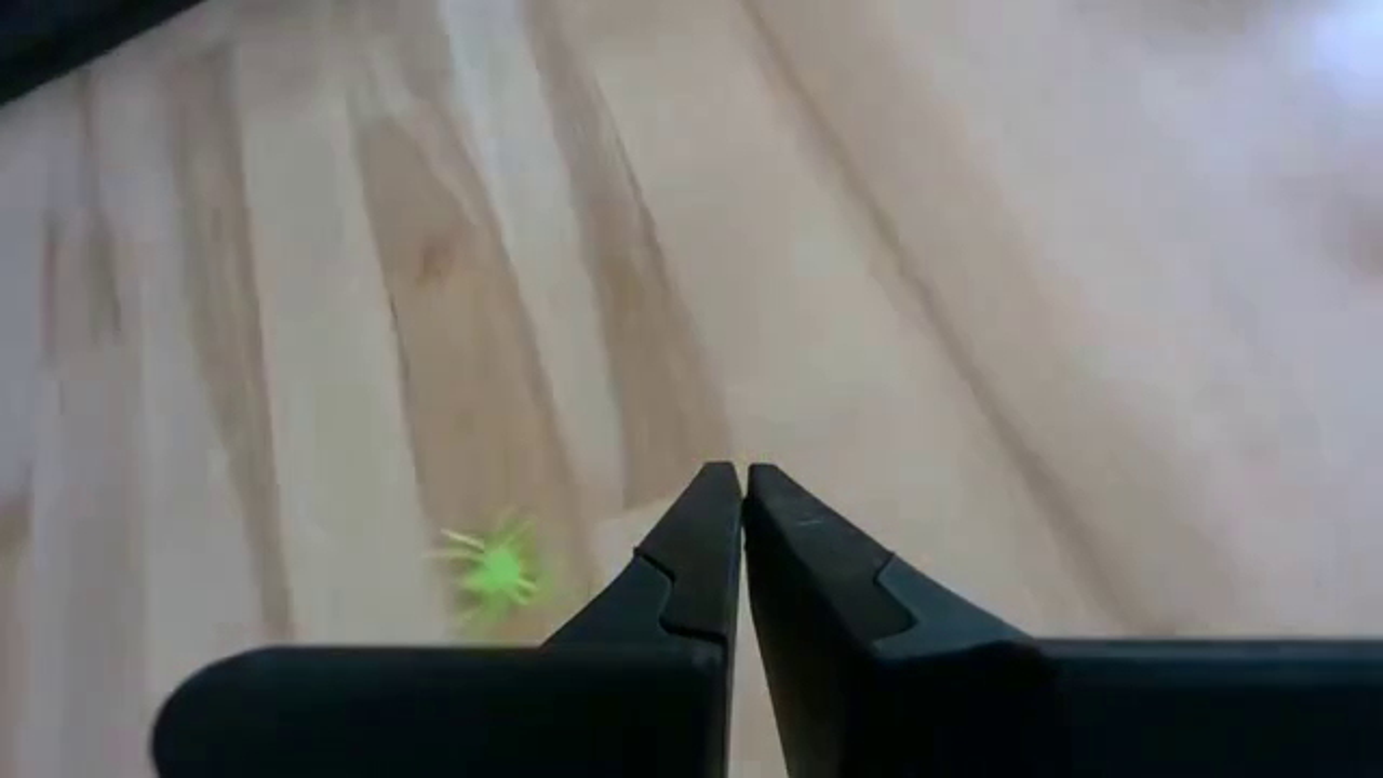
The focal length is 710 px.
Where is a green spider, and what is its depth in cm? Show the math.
Location: (491, 562)
Edges: (452, 582), (533, 559)
Size in pixels = sqrt((533 - 452)^2 + (582 - 559)^2) = 84 px
Physical size ≈ 2.3 cm
Depth = focal length * physical size / size in pixels = 710 * 2.3 / 84 = 19.4 cm
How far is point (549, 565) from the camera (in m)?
0.177
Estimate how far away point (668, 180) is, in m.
0.210
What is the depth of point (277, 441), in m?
0.211
